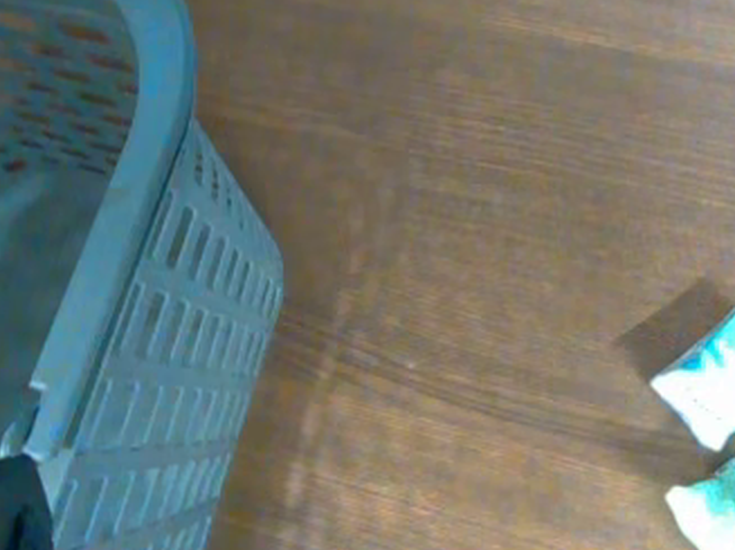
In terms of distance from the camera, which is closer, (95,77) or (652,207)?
(95,77)

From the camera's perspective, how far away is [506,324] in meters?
0.476

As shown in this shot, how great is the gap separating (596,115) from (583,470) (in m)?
0.237

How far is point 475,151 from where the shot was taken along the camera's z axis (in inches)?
19.96

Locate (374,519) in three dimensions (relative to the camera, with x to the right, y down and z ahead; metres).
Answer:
(0.005, 0.153, 0.466)

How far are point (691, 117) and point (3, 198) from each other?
496mm

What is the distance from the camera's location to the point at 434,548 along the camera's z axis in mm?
455

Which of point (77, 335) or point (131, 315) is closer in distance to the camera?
point (77, 335)

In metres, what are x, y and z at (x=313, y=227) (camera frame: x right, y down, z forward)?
(-0.037, -0.034, 0.519)

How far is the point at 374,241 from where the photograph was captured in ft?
1.663

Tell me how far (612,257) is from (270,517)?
0.278 metres

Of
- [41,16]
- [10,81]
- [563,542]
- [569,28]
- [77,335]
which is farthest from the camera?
[569,28]

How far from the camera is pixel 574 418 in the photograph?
0.454 m

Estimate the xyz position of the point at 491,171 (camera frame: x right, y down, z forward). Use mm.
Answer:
(86, -72, 501)

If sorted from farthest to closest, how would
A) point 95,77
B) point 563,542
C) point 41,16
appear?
point 563,542 > point 95,77 > point 41,16

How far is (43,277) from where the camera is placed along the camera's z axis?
537 mm

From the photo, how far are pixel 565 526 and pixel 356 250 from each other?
0.222 metres

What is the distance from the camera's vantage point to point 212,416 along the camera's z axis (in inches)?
15.81

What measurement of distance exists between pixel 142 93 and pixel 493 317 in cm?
30.1

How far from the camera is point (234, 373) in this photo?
1.410 feet

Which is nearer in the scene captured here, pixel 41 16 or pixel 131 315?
pixel 131 315

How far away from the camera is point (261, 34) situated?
564mm

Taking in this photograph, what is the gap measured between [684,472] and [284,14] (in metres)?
0.432
